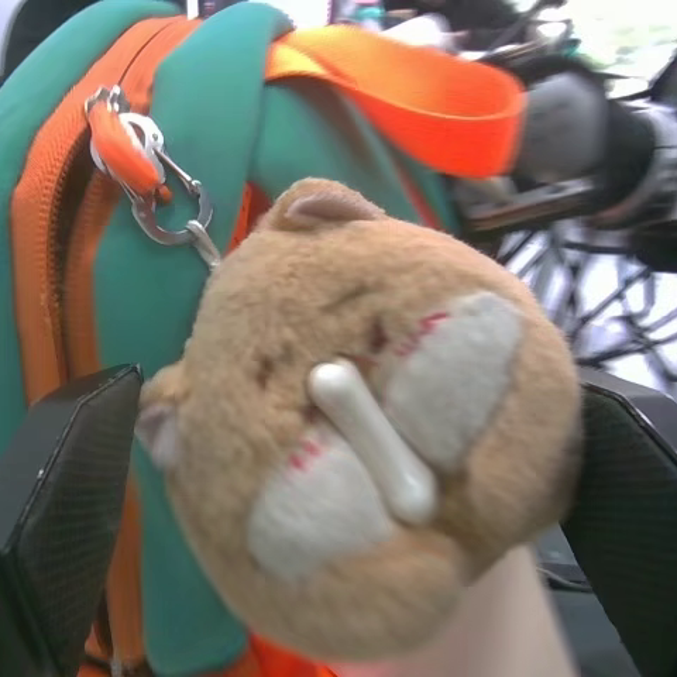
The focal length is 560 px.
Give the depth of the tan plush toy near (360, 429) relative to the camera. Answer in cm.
7.9 cm
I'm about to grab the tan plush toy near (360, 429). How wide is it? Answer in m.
0.064 m
